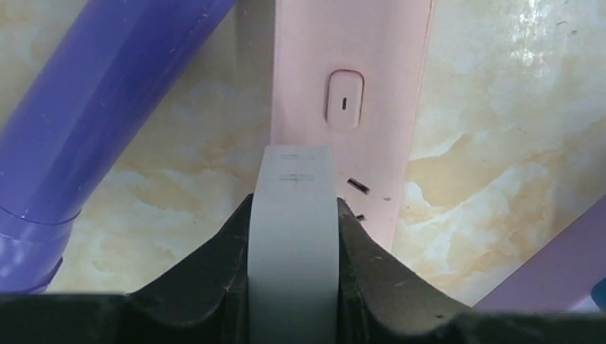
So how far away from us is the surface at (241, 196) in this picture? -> 7.8 inches
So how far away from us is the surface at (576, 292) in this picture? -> 7.5 inches
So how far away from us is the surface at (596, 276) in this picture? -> 7.4 inches
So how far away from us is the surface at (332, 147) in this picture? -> 6.1 inches
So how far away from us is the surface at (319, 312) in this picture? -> 3.7 inches
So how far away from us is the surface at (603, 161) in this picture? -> 7.6 inches
